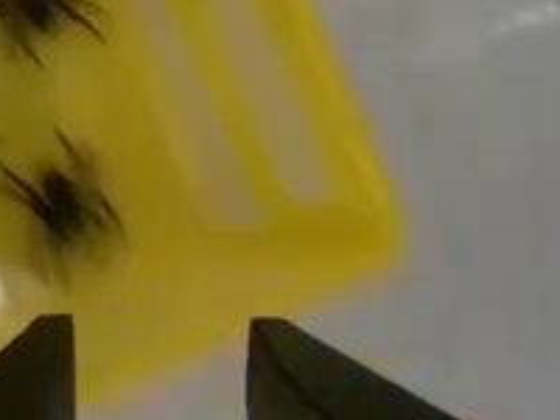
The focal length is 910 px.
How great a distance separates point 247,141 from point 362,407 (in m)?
0.12

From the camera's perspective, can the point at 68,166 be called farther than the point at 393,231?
Yes

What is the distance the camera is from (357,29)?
25.7 centimetres

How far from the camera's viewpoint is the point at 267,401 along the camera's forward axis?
3.85 inches

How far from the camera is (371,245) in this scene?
0.18 m

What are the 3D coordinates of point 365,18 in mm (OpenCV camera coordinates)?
(22, -53, 259)

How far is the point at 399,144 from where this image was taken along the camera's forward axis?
257 millimetres

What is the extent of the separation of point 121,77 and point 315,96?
0.06 m

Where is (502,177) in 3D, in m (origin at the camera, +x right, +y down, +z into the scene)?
(0.060, -0.009, 0.273)

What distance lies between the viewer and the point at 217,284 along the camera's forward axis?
0.621ft

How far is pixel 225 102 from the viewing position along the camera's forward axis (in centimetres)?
20.5

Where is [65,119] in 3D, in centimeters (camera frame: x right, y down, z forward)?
(-5.0, -2.1, 20.7)

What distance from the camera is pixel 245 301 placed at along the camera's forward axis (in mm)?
169

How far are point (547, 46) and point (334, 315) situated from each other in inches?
4.39

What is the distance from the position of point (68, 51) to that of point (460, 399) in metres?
0.14

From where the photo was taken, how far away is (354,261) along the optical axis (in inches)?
6.99

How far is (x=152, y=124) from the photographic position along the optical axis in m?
0.22

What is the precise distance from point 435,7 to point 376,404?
0.20 meters
